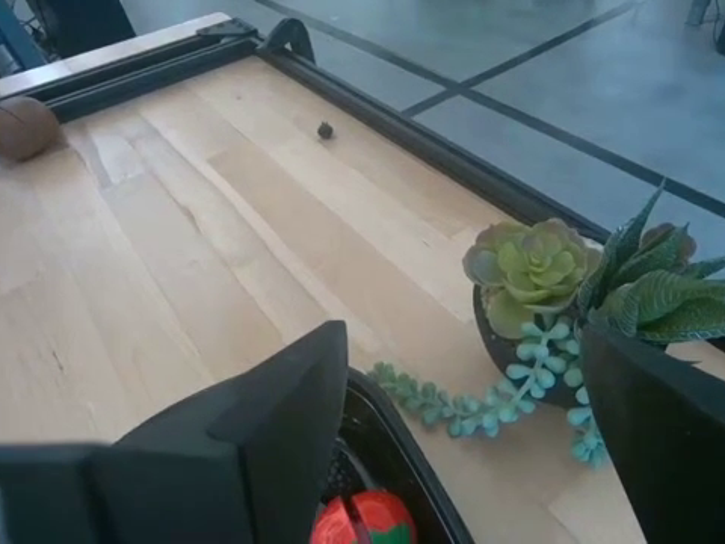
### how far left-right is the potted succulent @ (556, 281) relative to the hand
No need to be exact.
Right: 5 cm.

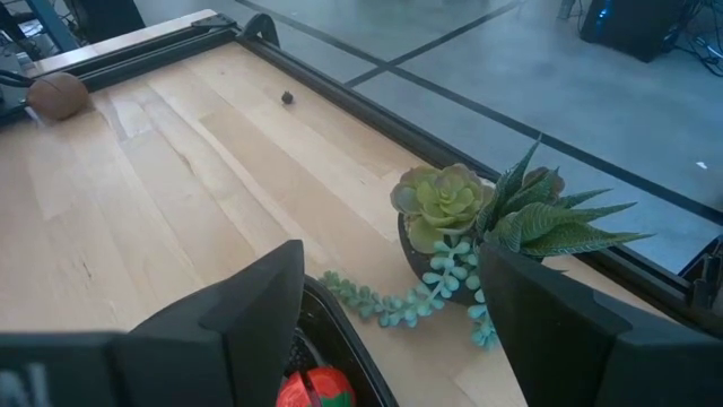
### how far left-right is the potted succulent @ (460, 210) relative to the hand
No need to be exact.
Right: 5 cm.

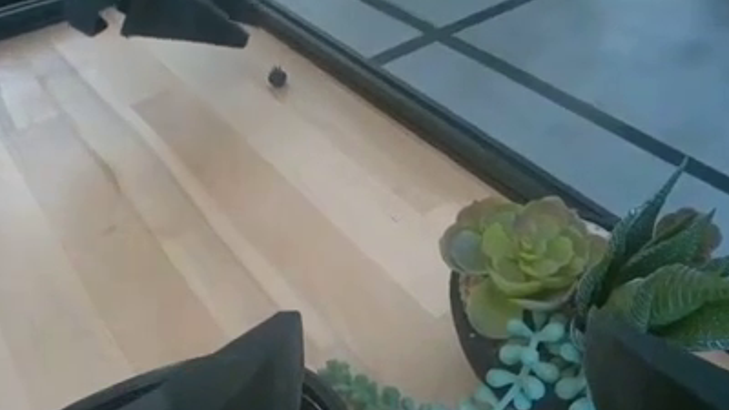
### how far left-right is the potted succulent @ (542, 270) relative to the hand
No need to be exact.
Right: 5 cm.

